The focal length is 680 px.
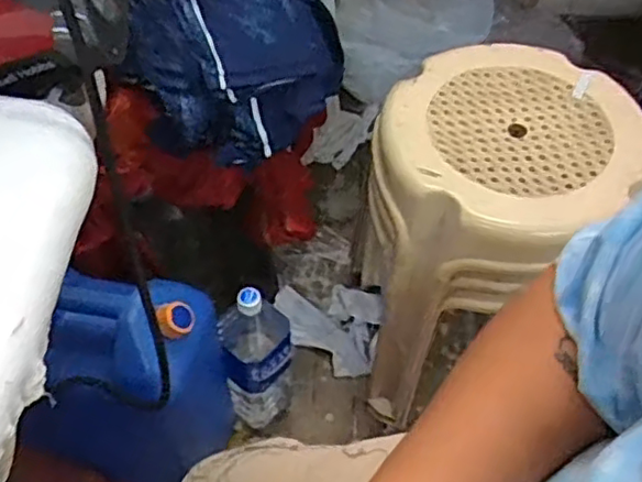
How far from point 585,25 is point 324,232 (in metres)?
0.777

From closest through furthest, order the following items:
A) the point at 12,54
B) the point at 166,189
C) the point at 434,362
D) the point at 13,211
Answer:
the point at 13,211, the point at 12,54, the point at 166,189, the point at 434,362

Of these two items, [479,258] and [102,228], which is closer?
[479,258]

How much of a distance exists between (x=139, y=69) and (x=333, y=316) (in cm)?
62.0

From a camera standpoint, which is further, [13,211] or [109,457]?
[109,457]

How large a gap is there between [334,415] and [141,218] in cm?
45.1

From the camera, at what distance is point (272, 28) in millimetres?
788

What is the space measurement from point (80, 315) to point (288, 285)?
532 millimetres

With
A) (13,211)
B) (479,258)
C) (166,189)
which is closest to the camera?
(13,211)

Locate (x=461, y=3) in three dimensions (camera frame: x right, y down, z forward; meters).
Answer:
(0.286, -0.484, 1.397)

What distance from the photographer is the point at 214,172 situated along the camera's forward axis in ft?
2.936

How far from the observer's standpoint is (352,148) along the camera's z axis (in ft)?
4.886

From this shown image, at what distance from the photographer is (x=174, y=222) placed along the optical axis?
42.11 inches

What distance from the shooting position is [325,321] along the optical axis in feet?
4.020

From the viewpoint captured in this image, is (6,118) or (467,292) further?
(467,292)

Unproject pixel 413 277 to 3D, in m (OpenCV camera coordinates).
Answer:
(0.110, 0.043, 0.807)

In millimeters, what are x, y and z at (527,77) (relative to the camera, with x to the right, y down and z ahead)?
(258, -204, 854)

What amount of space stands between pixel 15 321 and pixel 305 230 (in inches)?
26.36

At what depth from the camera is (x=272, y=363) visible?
993 millimetres

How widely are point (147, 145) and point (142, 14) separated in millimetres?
187

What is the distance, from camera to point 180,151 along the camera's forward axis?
2.826ft

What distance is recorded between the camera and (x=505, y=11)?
5.000ft

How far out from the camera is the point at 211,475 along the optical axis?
0.670m
